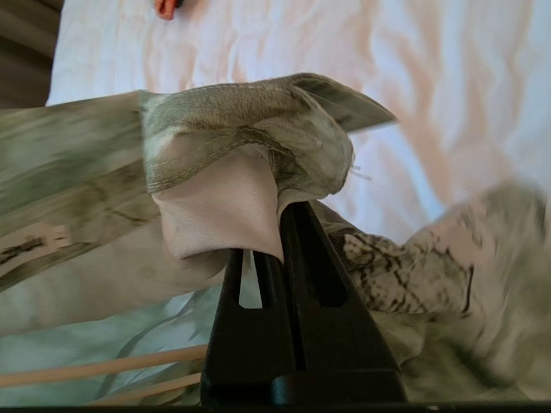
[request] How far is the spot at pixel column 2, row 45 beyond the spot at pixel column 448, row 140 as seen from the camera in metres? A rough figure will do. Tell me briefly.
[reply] Close to 0.82 meters.
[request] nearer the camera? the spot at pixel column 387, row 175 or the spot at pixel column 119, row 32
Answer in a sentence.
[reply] It looks like the spot at pixel column 387, row 175 is nearer.
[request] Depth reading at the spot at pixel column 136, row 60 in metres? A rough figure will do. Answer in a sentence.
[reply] Its depth is about 0.59 meters.
